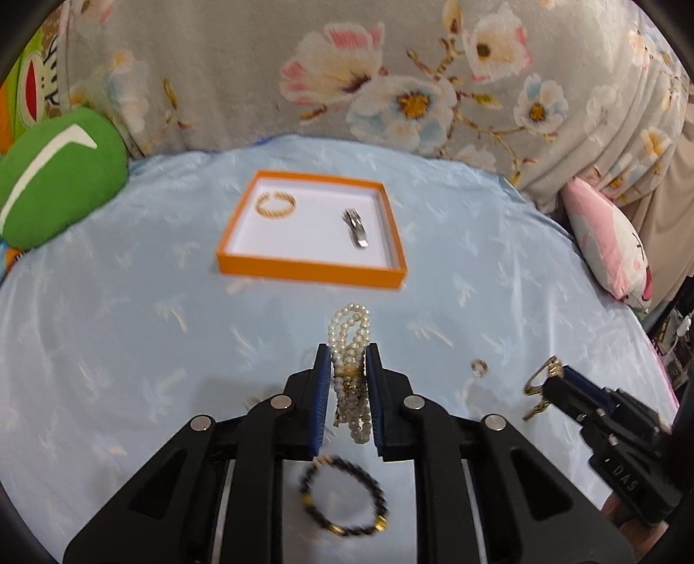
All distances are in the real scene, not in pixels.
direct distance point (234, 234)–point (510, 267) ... 0.404 m.
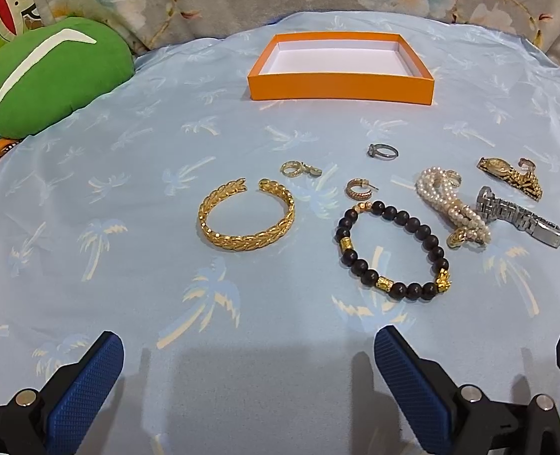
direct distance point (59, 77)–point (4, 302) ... 0.474 m.
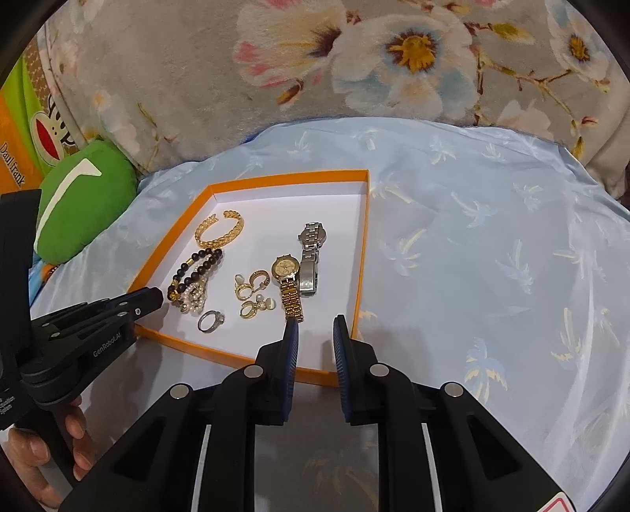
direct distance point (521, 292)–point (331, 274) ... 0.159 m.
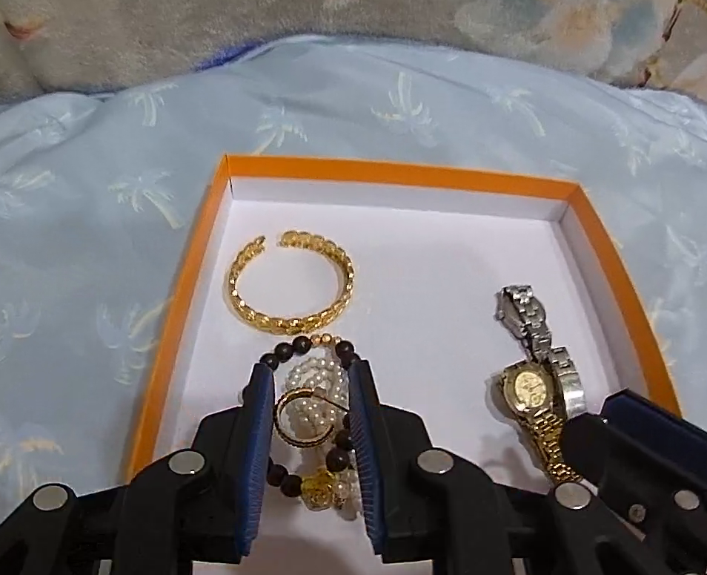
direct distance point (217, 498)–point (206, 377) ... 0.109 m.
